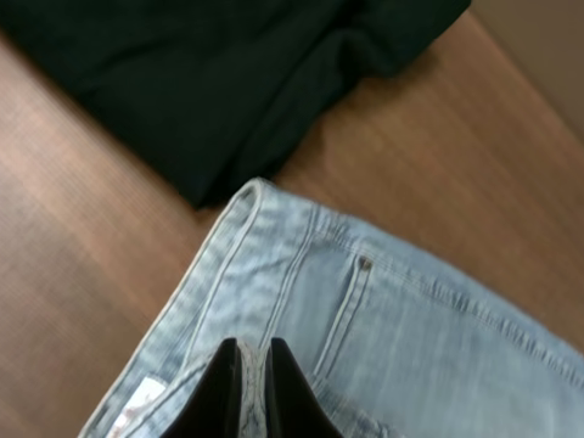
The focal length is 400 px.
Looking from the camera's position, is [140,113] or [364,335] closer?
[140,113]

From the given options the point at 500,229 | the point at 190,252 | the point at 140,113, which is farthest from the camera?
the point at 500,229

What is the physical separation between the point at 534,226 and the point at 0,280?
383 millimetres

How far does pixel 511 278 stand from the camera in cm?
32.2

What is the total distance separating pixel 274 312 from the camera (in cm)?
23.3

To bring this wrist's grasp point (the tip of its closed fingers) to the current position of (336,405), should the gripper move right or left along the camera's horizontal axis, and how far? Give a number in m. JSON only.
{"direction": "right", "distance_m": 0.035}

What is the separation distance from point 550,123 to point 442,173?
14.9 cm

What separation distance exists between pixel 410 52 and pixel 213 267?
0.199 metres

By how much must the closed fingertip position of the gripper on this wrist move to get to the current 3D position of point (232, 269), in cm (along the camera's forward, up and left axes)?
(13.4, 0.5, 2.5)

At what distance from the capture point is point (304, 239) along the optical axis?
9.83 inches

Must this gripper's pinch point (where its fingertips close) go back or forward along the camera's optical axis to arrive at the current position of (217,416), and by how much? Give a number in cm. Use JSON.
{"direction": "back", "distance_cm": 3.5}

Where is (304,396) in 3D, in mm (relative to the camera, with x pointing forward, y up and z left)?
(67, -30, -2)

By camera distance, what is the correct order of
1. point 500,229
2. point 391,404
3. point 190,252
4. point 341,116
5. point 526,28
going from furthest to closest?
point 526,28, point 500,229, point 341,116, point 391,404, point 190,252

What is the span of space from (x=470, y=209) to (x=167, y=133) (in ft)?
0.787

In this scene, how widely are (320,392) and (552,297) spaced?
0.726ft

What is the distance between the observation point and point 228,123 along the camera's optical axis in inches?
8.05

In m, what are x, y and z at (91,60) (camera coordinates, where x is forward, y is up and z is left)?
(0.191, 0.081, 0.101)

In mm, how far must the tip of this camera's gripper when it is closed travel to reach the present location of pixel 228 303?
132

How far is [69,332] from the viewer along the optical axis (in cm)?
19.2

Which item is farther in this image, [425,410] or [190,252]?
[425,410]

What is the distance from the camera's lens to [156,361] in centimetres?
20.3

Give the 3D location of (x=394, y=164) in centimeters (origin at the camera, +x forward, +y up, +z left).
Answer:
(30.1, 4.0, -7.6)

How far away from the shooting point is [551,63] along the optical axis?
36.4cm

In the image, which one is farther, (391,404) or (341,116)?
(341,116)

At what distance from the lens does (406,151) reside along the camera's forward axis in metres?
0.309

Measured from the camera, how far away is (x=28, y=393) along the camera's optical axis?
179 millimetres

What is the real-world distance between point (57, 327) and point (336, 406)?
0.162m
